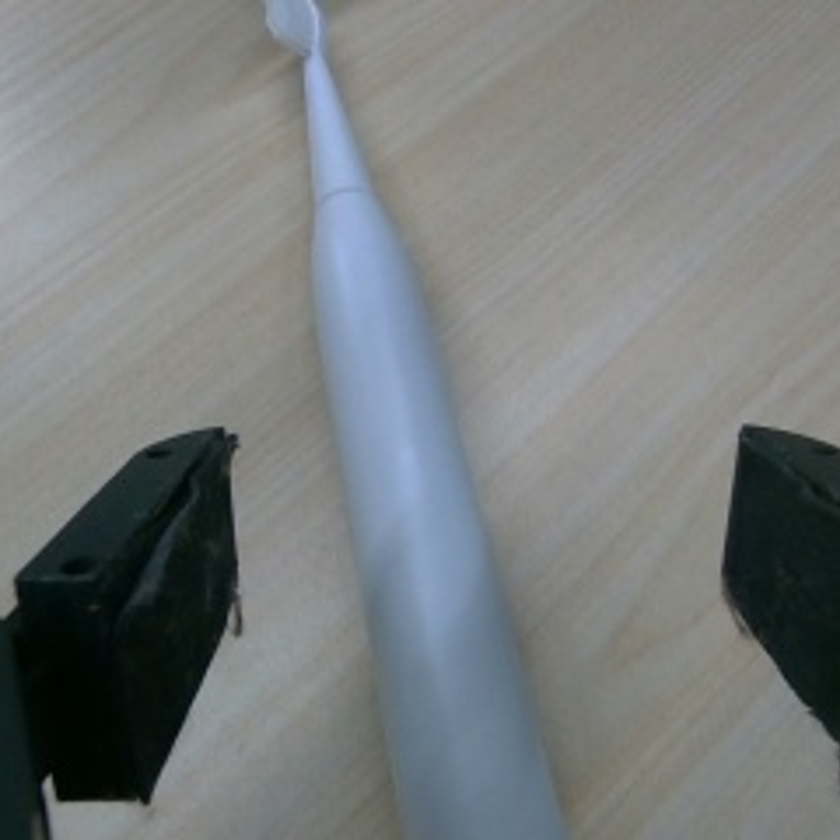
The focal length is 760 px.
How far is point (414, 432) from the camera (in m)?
0.149
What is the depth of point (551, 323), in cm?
17.4
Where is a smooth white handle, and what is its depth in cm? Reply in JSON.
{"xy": [470, 778], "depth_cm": 11.9}
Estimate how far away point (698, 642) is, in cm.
14.1
